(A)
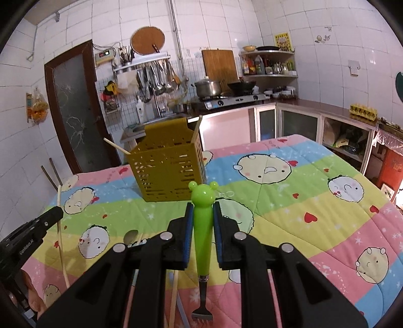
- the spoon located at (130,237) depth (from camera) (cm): 26.2
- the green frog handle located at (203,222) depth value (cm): 10.9
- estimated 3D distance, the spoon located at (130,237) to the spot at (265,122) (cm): 157.5
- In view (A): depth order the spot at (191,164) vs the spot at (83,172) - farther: spot at (83,172)
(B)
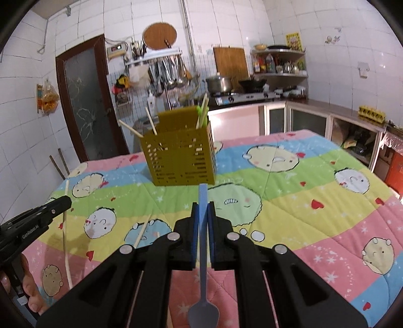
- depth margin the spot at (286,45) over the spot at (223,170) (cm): 91.9
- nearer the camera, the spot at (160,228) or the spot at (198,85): spot at (160,228)
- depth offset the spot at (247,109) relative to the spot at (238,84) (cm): -20.4
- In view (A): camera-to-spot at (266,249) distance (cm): 7.0
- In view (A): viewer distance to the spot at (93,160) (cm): 146.2
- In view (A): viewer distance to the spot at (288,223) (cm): 22.9
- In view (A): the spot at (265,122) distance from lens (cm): 148.4
